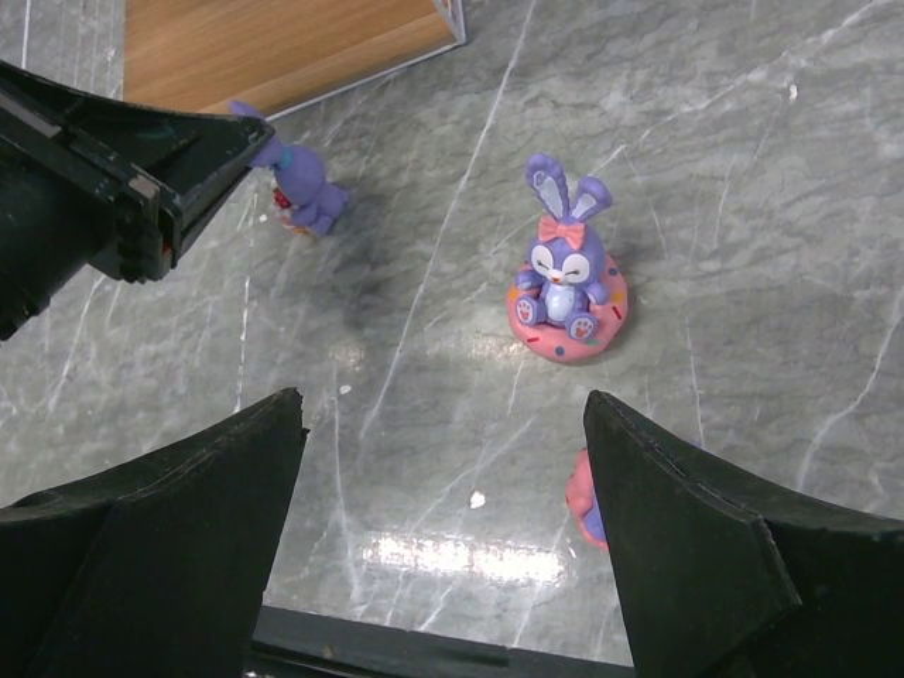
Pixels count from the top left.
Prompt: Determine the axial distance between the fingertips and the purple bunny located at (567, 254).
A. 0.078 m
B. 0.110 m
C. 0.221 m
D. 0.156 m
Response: B.

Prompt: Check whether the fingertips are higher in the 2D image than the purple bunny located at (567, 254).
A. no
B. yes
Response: A.

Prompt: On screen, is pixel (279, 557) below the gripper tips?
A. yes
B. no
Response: A.

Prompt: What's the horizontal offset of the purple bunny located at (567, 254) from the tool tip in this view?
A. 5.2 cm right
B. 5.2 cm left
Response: A.

